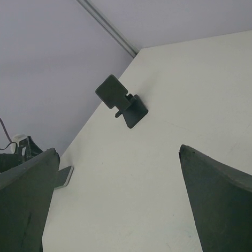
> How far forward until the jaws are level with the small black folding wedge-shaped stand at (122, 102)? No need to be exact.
Close to 313 mm.
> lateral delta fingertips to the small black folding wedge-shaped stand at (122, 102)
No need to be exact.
I'd say 3 mm to the right.
